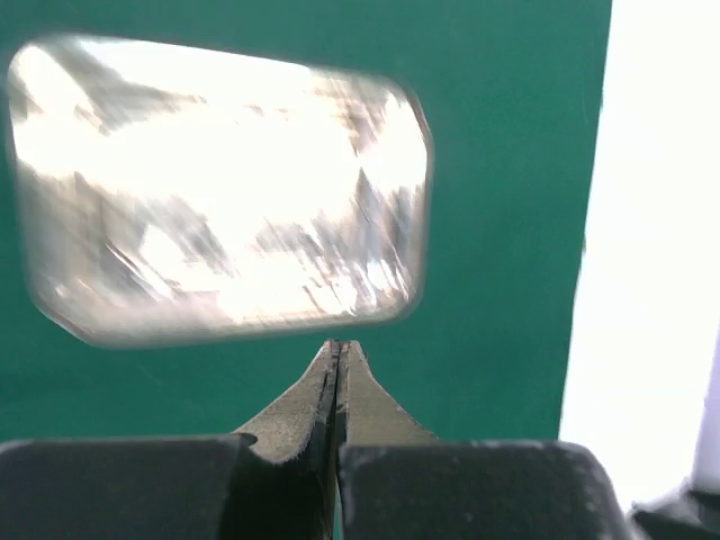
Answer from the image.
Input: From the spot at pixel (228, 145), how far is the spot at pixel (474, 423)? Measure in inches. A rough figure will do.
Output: 13 in
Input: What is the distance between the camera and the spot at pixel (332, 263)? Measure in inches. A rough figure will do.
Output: 13 in
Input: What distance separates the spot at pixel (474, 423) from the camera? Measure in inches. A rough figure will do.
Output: 16 in
